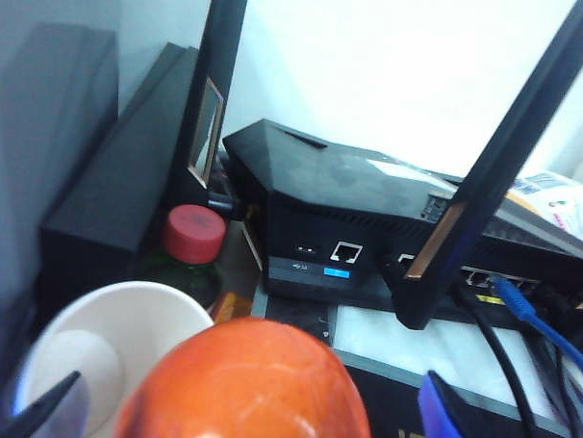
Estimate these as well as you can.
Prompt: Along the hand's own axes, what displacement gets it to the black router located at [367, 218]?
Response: 4.5 cm to the right, then 5.0 cm down, then 14.0 cm forward

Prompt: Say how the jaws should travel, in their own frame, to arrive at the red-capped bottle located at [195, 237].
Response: 4.1 cm to the left, then 3.9 cm down, then 10.5 cm forward

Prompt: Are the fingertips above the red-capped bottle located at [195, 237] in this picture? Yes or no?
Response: no

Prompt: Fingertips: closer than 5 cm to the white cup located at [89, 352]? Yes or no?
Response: no

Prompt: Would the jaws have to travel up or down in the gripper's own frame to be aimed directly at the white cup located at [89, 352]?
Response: down

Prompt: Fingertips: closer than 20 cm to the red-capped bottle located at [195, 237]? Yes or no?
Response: yes

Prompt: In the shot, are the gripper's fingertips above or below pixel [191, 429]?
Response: above

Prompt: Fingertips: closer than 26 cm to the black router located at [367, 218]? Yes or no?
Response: yes

